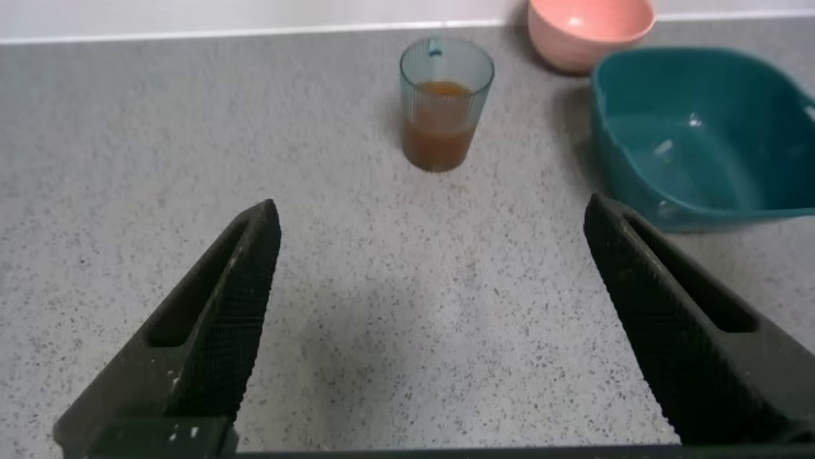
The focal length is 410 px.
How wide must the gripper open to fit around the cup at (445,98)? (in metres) roughly 0.075 metres
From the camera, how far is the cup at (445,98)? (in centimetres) roughly 34.8 centimetres
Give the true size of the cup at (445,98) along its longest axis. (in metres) roughly 0.128 metres
